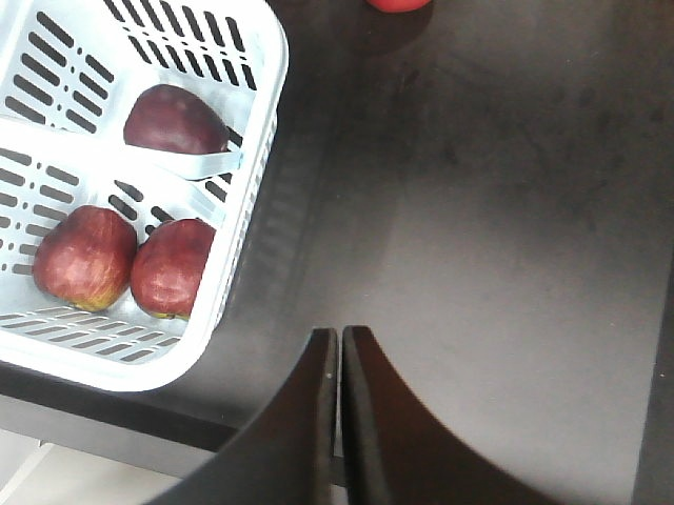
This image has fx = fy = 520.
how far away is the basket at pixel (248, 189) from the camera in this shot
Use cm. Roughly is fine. 34 cm
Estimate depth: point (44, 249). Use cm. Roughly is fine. 42 cm
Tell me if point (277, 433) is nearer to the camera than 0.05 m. no
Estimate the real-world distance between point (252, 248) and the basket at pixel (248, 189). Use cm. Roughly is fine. 14 cm
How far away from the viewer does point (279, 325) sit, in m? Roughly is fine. 0.46 m
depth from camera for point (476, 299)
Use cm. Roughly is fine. 46 cm
